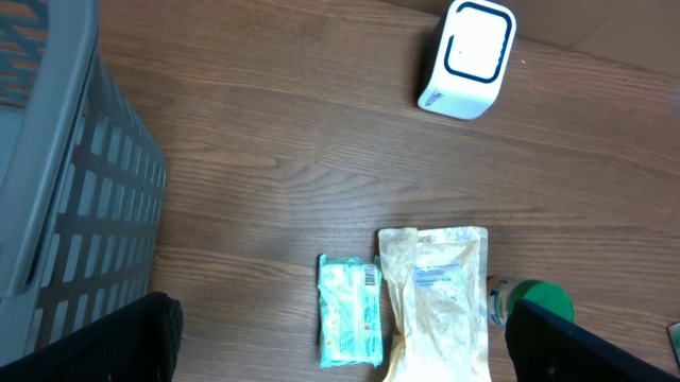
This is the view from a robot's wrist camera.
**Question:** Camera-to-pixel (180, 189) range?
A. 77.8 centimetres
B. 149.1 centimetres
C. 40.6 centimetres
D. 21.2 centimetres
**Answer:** C

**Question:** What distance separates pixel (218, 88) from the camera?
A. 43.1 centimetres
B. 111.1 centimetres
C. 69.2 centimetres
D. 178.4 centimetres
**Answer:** A

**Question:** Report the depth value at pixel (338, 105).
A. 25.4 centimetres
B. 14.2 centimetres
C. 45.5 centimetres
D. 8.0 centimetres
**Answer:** C

